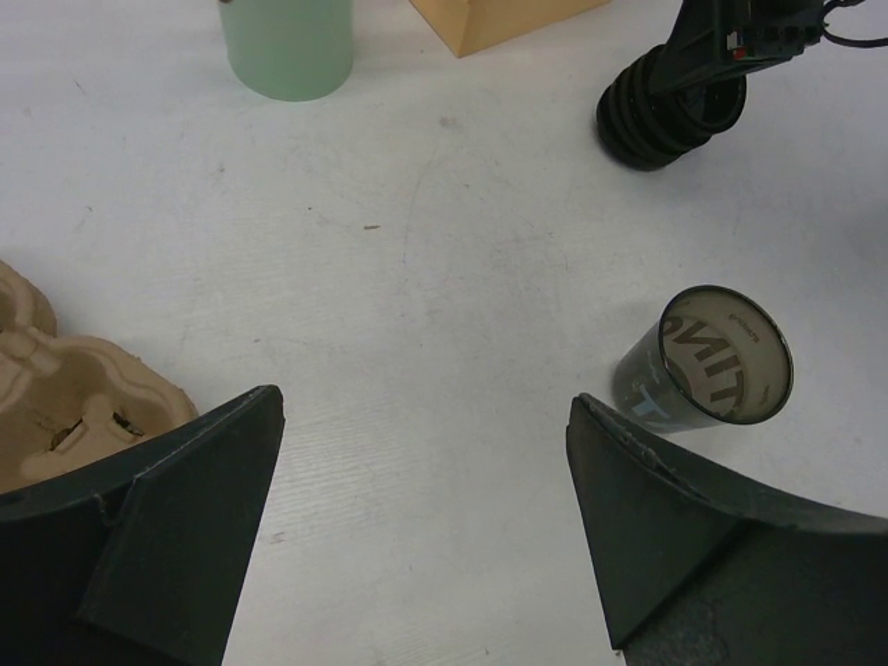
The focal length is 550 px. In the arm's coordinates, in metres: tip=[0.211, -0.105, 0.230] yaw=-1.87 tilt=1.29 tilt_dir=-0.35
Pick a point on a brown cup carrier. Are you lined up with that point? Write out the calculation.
Brown cup carrier: pixel (81, 401)
Where the gripper would land if lowered straight down: (374, 498)
Error right in the picture: about -0.176 m
Error up in the picture: about 0.044 m
Picture right, in the arm's axes = (cos(yaw), sin(yaw)) = (cos(-1.87), sin(-1.87)) = (-0.295, -0.956)
Picture up, in the arm's axes = (-sin(yaw), cos(yaw)) = (0.956, -0.295)
Move = error right * picture right + error up * picture up = -0.176 * (-0.295, -0.956) + 0.044 * (0.956, -0.295) = (0.094, 0.155) m
Target = tip + move = (0.211, -0.105) + (0.094, 0.155) = (0.305, 0.050) m
Distance to move = sqrt(0.094^2 + 0.155^2) = 0.181 m
Lined up (within 0.02 m)? 0.181 >= 0.02, so no
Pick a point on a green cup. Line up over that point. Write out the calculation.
Green cup: pixel (287, 45)
Where the gripper would land if lowered straight down: (374, 498)
Error right in the picture: about -0.090 m
Error up in the picture: about 0.320 m
Picture right, in the arm's axes = (cos(yaw), sin(yaw)) = (cos(-1.87), sin(-1.87)) = (-0.295, -0.956)
Picture up, in the arm's axes = (-sin(yaw), cos(yaw)) = (0.956, -0.295)
Move = error right * picture right + error up * picture up = -0.090 * (-0.295, -0.956) + 0.320 * (0.956, -0.295) = (0.332, -0.008) m
Target = tip + move = (0.211, -0.105) + (0.332, -0.008) = (0.543, -0.113) m
Distance to move = sqrt(0.332^2 + (-0.008)^2) = 0.332 m
Lined up before the move (within 0.02 m)? 0.332 >= 0.02, so no
